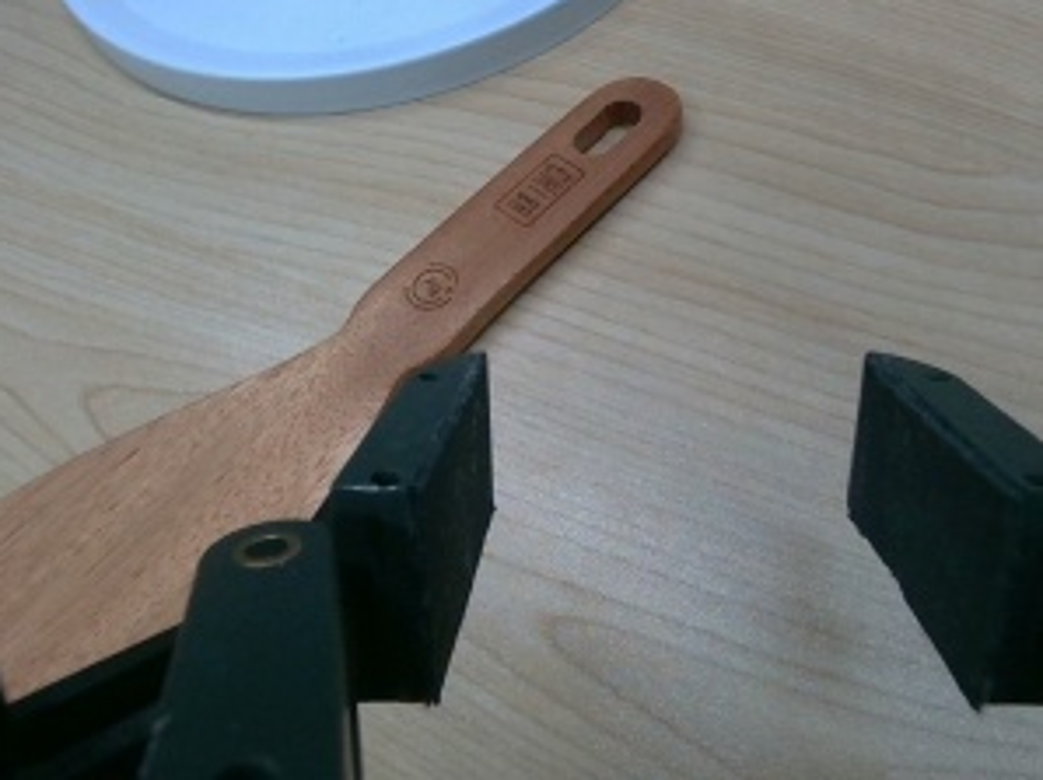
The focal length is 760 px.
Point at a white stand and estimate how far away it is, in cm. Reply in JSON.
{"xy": [260, 26], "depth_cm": 20.7}
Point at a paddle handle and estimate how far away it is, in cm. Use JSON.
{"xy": [488, 250], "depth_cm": 16.5}
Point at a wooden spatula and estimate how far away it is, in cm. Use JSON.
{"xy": [50, 582], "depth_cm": 14.1}
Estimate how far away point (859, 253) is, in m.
0.166
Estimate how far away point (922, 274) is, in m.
0.163
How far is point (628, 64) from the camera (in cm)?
20.1
